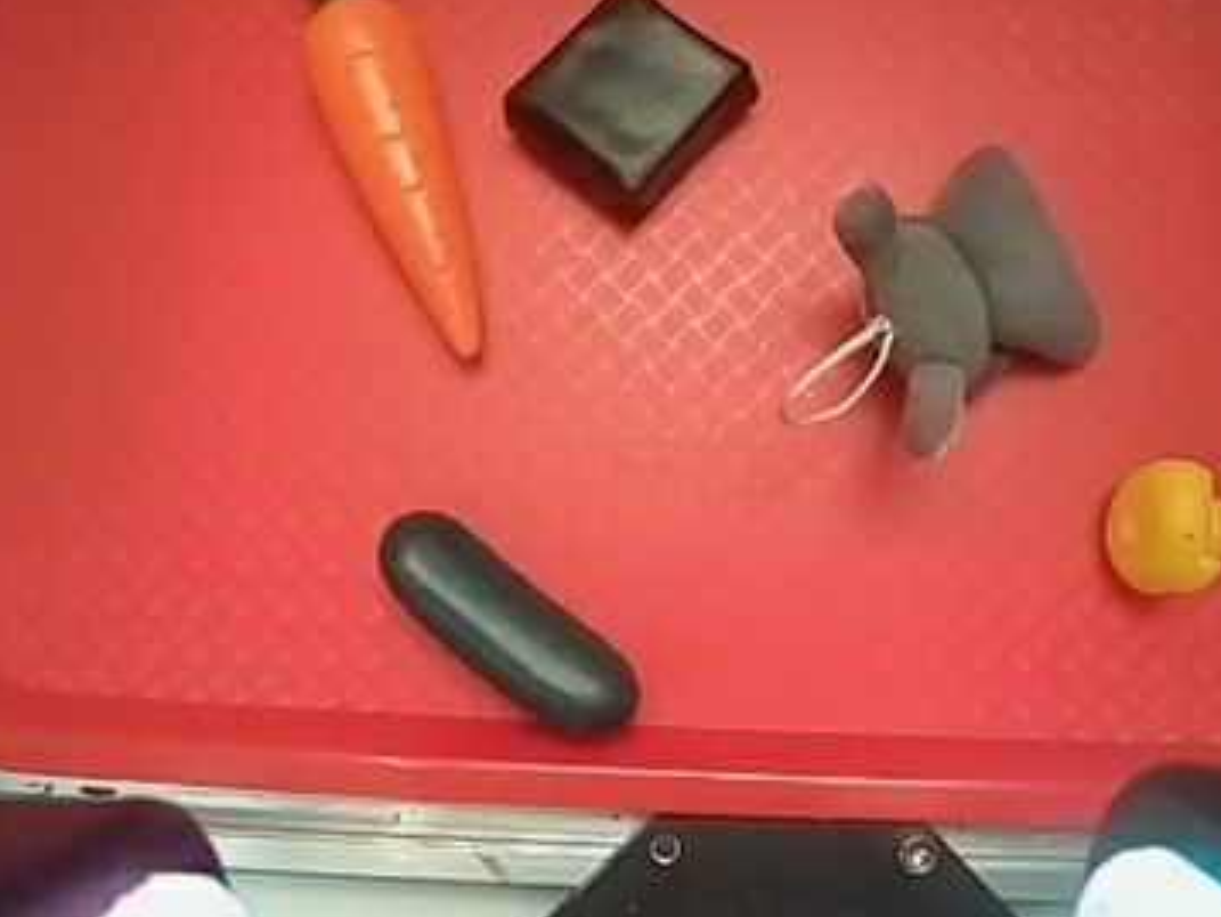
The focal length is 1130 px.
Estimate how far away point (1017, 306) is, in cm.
27.2
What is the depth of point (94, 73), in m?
0.318
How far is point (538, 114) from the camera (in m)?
0.296
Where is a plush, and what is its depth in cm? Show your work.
Location: (973, 282)
Endpoints: (808, 373), (1056, 229)
Size in the image = sqrt((1056 - 808)^2 + (373 - 229)^2) = 287 px
Physical size: about 7.2 cm
Distance = focal length * physical size / size in the image = 1130 * 7.2 / 287 = 28.3 cm
